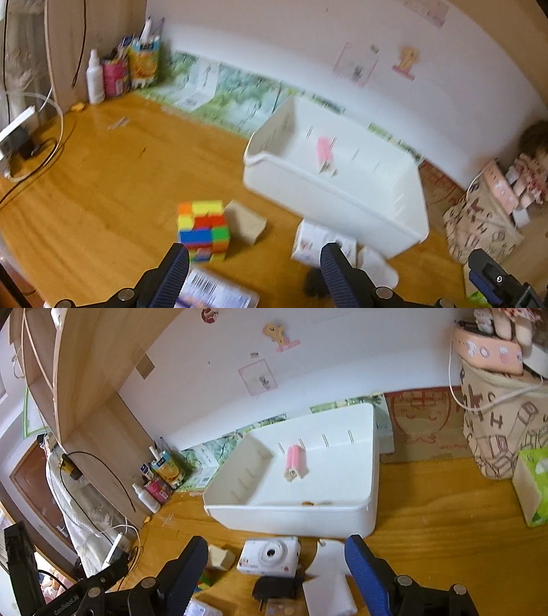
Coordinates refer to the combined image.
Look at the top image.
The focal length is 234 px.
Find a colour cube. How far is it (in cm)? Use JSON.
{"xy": [203, 229], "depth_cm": 24.7}
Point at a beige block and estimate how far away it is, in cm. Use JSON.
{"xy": [246, 223], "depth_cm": 30.0}
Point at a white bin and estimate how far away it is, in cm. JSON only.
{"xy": [332, 195], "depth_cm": 30.1}
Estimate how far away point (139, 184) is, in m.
0.33
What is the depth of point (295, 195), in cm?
33.2
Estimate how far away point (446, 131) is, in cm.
36.3
